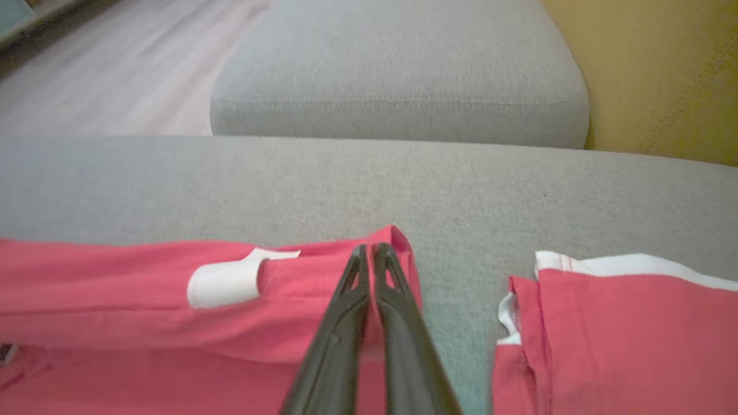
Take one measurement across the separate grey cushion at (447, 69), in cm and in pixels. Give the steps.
Physical size ≈ 49.2 cm
Edge pixels: (229, 61), (580, 74)
Apparent size = √((580 − 229)² + (74 − 61)²) = 351 px
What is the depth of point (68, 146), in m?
0.30
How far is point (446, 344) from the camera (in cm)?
14.6
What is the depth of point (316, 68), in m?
0.38
